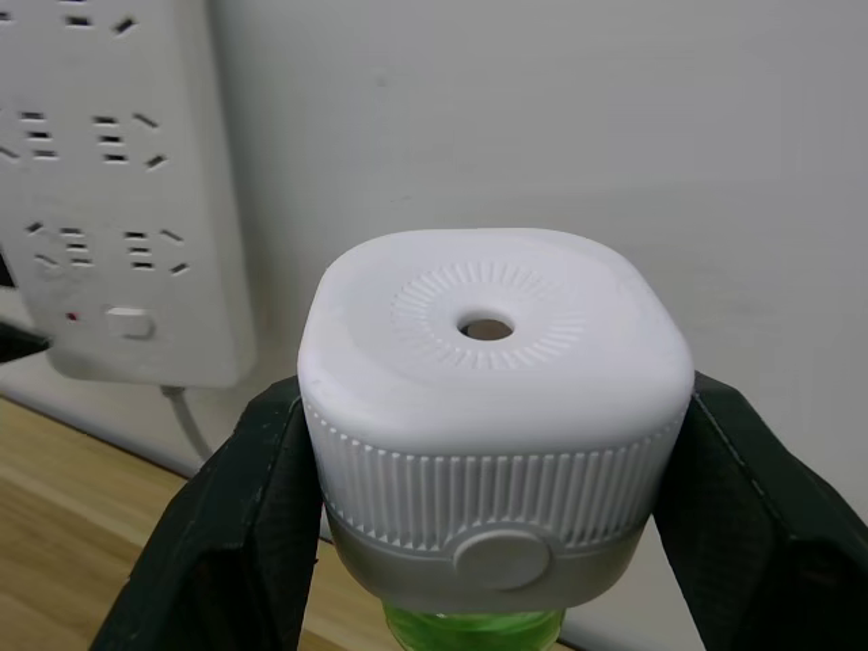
> width of the mosquito repellent heater? Round it.
roughly 0.05 m
> What distance separates the mosquito repellent heater from the camera? Round it.
roughly 0.06 m
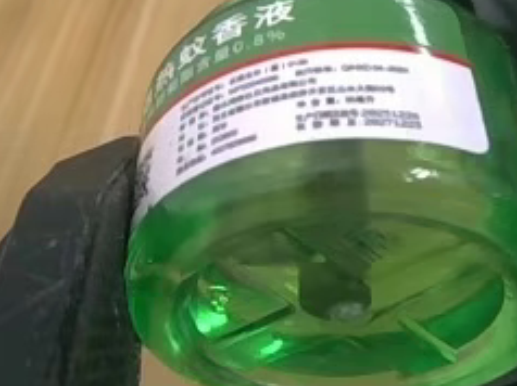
> width of the translucent green liquid bottle? Round it.
roughly 0.05 m
> What distance separates the translucent green liquid bottle from the camera? Round it.
roughly 0.07 m
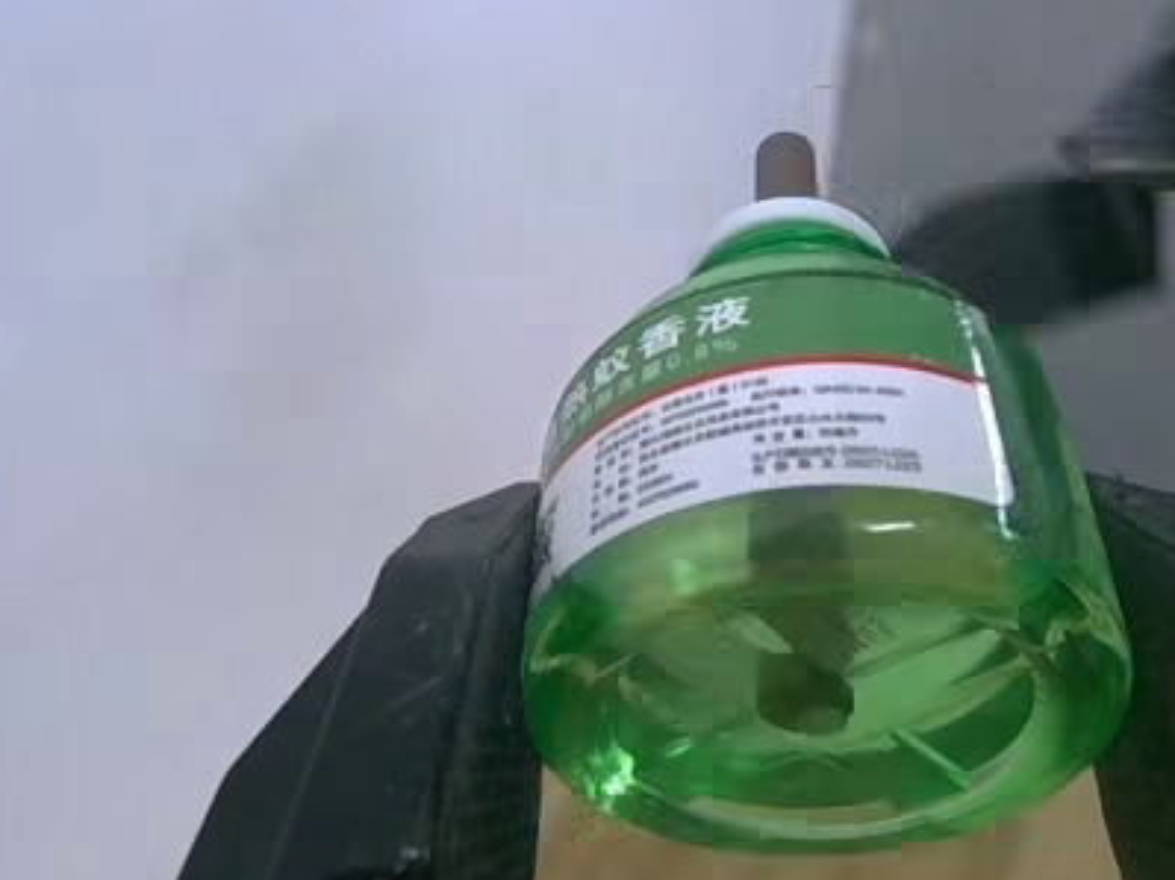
> width of the bottle? Round it.
roughly 0.04 m
> What distance separates the bottle from the camera? Round it.
roughly 0.07 m
